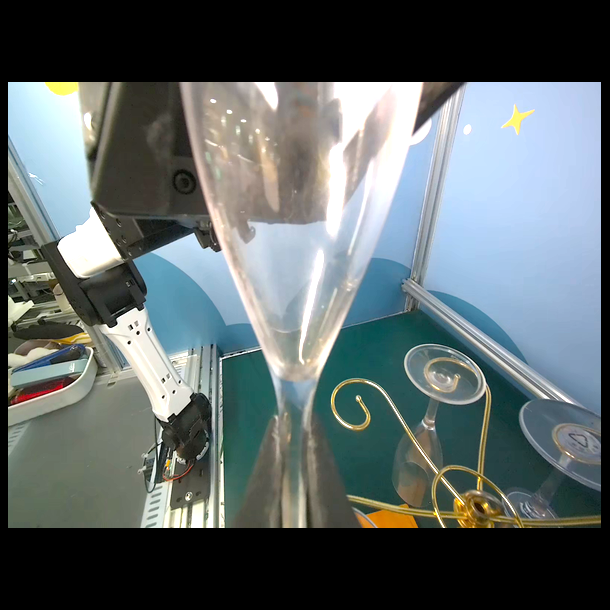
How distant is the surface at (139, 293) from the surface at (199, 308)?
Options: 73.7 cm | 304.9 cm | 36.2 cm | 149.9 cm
36.2 cm
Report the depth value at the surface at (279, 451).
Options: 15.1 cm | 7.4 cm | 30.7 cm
7.4 cm
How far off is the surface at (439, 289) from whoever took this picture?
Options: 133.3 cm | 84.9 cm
84.9 cm
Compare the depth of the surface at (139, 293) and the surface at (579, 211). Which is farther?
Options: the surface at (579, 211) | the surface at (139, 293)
the surface at (579, 211)
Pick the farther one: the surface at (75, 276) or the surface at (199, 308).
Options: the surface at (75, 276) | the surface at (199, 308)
the surface at (199, 308)
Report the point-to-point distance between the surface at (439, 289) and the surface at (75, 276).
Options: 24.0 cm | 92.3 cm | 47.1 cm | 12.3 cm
92.3 cm
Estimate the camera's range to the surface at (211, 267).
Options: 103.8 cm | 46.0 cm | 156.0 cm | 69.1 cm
69.1 cm
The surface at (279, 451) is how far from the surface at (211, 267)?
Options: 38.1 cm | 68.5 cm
68.5 cm
